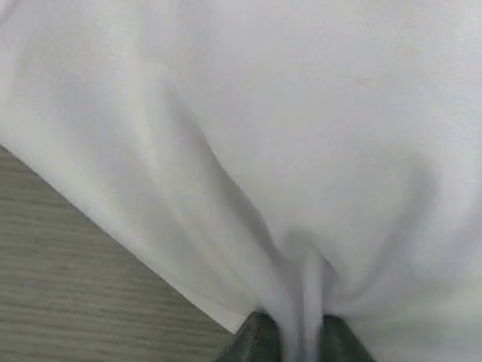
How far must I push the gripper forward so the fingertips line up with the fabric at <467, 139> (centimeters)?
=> 3.3
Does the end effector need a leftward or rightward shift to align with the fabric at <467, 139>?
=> right
